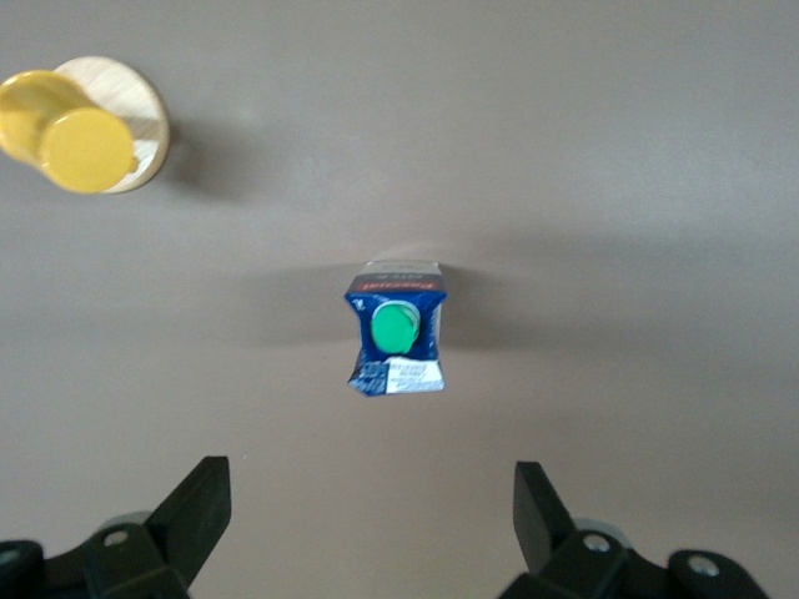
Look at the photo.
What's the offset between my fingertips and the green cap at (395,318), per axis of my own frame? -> 0.5 cm right; 3.9 cm up; 15.9 cm forward
